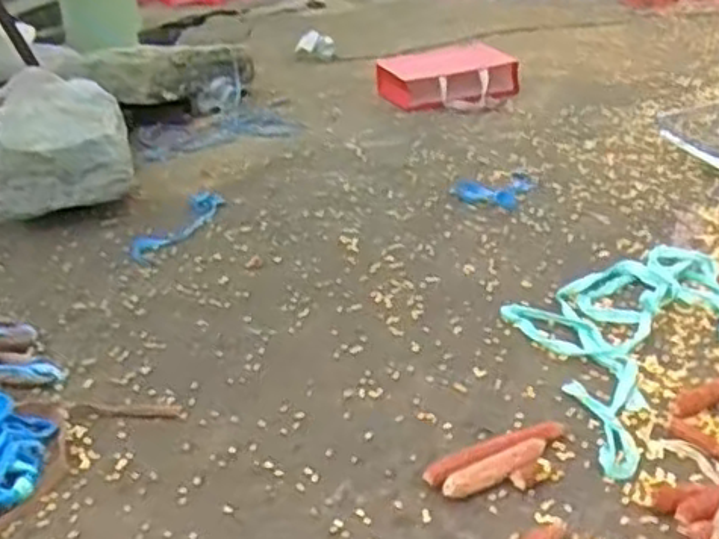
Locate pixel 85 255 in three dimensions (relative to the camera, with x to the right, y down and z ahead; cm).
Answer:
(-63.1, -3.3, 214.6)

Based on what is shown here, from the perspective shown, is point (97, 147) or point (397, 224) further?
point (97, 147)

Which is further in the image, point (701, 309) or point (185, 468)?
point (701, 309)

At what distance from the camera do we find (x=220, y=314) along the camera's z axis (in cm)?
174.8

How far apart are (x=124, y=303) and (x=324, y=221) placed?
520 millimetres

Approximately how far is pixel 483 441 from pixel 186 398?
0.495 m

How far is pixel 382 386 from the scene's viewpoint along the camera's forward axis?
145.2 centimetres

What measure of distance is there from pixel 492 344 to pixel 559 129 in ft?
4.293

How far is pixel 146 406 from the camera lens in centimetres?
148.9

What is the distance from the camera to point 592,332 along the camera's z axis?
154.5cm

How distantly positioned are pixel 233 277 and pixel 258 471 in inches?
27.20

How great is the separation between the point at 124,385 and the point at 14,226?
912 mm

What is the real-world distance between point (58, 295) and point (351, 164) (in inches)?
36.84

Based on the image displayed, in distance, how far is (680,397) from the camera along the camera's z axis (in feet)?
4.407

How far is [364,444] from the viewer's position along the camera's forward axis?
52.02 inches

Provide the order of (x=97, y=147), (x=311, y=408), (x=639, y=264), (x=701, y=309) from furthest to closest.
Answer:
(x=97, y=147) → (x=639, y=264) → (x=701, y=309) → (x=311, y=408)

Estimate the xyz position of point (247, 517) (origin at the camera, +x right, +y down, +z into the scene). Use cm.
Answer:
(-14.7, 32.6, 121.6)

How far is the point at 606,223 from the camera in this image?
1.982m

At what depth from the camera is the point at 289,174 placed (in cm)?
250.2

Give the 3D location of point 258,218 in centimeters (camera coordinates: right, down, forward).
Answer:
(-24.0, -12.0, 218.9)

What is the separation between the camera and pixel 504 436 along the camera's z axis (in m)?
1.270

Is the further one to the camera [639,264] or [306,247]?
[306,247]

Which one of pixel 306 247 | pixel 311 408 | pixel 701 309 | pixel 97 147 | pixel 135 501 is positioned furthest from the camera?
pixel 97 147
